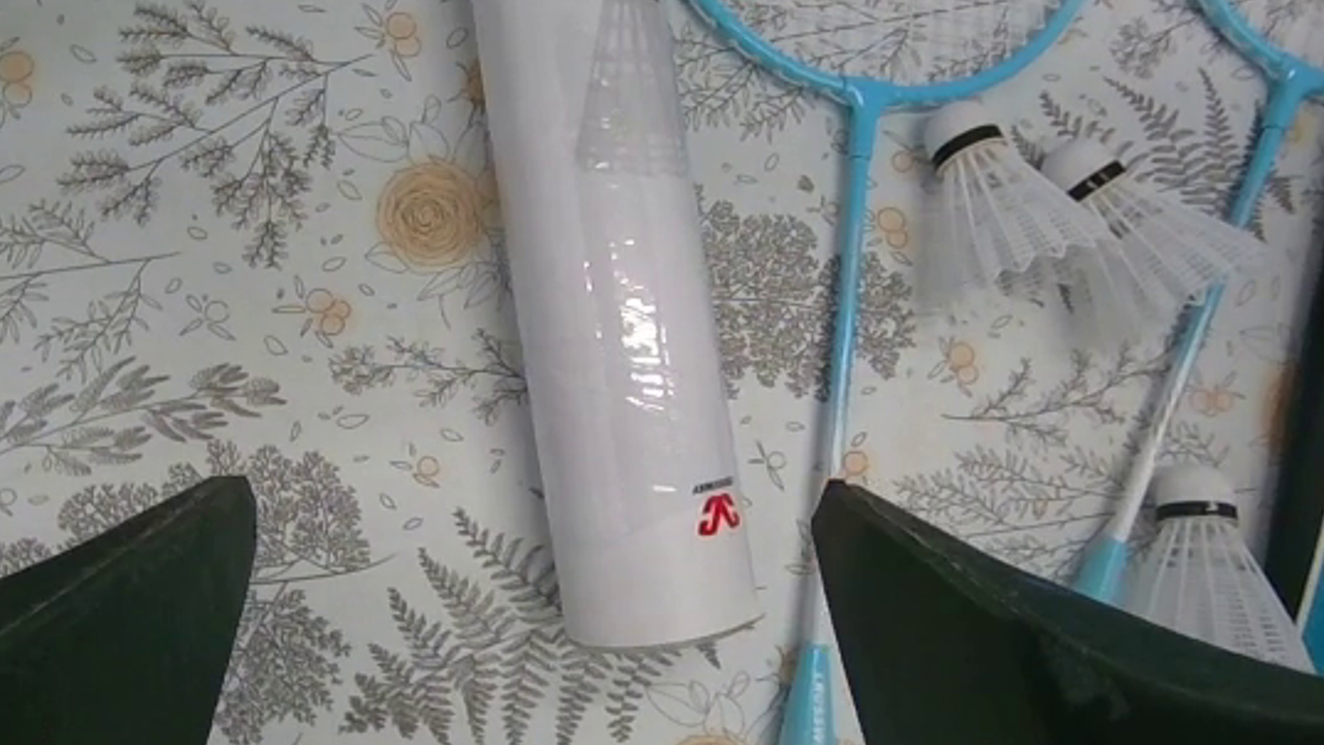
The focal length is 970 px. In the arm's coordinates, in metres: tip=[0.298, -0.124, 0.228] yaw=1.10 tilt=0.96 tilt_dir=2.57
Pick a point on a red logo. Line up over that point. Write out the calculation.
Red logo: at (721, 514)
Spot straight below the gripper: (460, 480)
Gap right in the picture ≈ 0.079 m
Gap up in the picture ≈ -0.009 m
Picture right, in the arm's axes = (cos(yaw), sin(yaw)) = (cos(1.10), sin(1.10)) = (0.454, 0.891)
Picture up, in the arm's axes = (-sin(yaw), cos(yaw)) = (-0.891, 0.454)
Move = gap right × picture right + gap up × picture up = 0.079 × (0.454, 0.891) + (-0.009) × (-0.891, 0.454) = (0.044, 0.066) m
Target = tip + move = (0.298, -0.124) + (0.044, 0.066) = (0.342, -0.058) m
Distance to move = √(0.044² + 0.066²) = 0.079 m
Already lined up (within 0.02 m)? 0.079 ≥ 0.02, so no
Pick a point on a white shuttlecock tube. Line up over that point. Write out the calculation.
White shuttlecock tube: at (639, 465)
Spot straight below the gripper: (460, 480)
Gap right in the picture ≈ 0.052 m
Gap up in the picture ≈ 0.006 m
Picture right, in the arm's axes = (cos(yaw), sin(yaw)) = (cos(1.10), sin(1.10)) = (0.454, 0.891)
Picture up, in the arm's axes = (-sin(yaw), cos(yaw)) = (-0.891, 0.454)
Move = gap right × picture right + gap up × picture up = 0.052 × (0.454, 0.891) + 0.006 × (-0.891, 0.454) = (0.018, 0.049) m
Target = tip + move = (0.298, -0.124) + (0.018, 0.049) = (0.316, -0.075) m
Distance to move = √(0.018² + 0.049²) = 0.052 m
Already lined up (within 0.02 m)? 0.052 ≥ 0.02, so no
